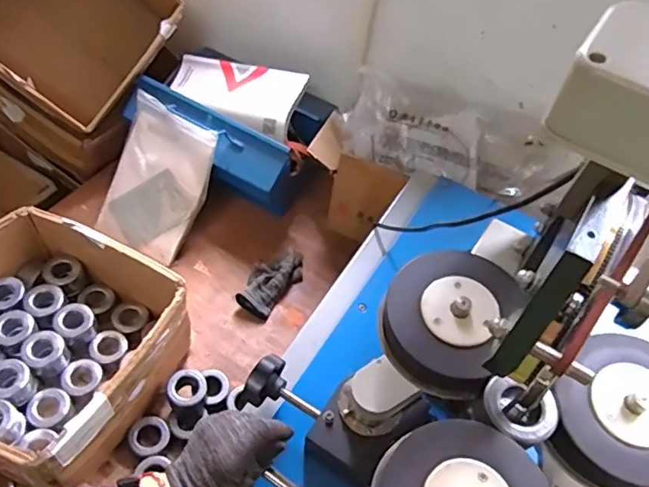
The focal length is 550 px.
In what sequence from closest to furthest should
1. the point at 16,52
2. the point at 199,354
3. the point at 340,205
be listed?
the point at 199,354 < the point at 340,205 < the point at 16,52

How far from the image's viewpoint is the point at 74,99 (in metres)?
1.371

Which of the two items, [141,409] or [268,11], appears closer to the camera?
[141,409]

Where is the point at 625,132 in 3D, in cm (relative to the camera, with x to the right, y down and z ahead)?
(10.1, -3.7, 19.3)

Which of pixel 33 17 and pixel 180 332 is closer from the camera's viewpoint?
pixel 180 332

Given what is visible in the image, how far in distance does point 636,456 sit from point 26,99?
3.591ft

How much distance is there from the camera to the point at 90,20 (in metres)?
1.253

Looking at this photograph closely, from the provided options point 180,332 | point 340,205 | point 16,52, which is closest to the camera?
point 180,332

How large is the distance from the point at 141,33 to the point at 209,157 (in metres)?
0.586

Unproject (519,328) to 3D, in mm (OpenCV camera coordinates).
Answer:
(140, 62, 403)

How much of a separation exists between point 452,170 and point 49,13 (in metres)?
0.920

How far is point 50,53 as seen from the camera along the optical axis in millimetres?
1255

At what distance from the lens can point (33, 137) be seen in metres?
1.177

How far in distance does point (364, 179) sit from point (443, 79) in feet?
0.713

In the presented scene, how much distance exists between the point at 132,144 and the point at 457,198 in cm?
61.9

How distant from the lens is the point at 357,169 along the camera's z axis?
1.004m

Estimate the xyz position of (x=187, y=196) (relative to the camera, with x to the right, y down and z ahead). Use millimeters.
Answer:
(-257, -86, 1013)

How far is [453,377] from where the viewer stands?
1.619 feet

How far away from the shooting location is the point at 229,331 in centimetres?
96.2

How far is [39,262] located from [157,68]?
1.943 ft

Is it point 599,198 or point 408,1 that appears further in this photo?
point 408,1

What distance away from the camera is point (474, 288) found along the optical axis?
1.735ft

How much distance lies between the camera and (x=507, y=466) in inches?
17.29
